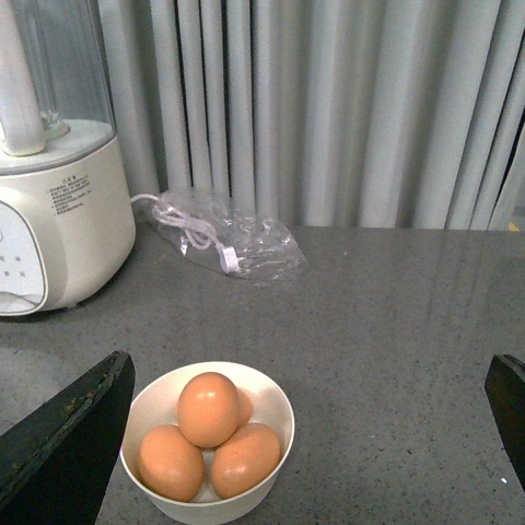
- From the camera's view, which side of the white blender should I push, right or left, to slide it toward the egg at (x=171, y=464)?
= left
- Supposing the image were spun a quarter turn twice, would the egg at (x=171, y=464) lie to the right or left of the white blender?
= left
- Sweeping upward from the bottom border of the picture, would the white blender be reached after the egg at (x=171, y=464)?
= yes
